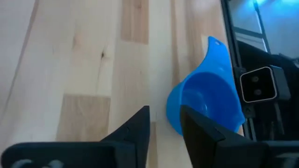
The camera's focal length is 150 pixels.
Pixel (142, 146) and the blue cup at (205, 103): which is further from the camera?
the blue cup at (205, 103)

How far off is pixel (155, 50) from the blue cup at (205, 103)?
approximately 9.6 cm

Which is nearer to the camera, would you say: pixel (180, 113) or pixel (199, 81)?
pixel (180, 113)

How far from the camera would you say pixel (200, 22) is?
approximately 25.9 cm

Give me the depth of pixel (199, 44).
approximately 24.2 cm

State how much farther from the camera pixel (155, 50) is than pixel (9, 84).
approximately 7.0 cm

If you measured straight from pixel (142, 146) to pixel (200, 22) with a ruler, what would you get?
approximately 25.0 cm

